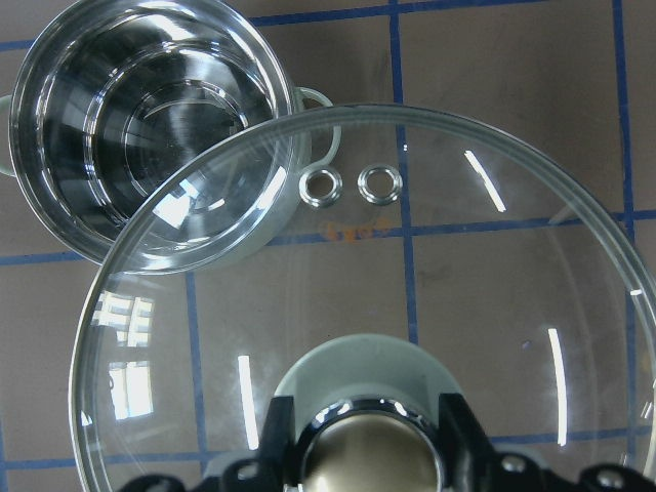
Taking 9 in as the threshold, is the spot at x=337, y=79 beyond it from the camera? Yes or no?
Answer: yes
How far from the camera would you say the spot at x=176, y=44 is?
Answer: 17.3 in
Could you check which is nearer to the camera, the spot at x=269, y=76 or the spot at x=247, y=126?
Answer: the spot at x=269, y=76
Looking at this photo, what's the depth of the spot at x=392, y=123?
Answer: 7.7 in
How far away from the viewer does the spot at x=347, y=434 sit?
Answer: 5.1 in
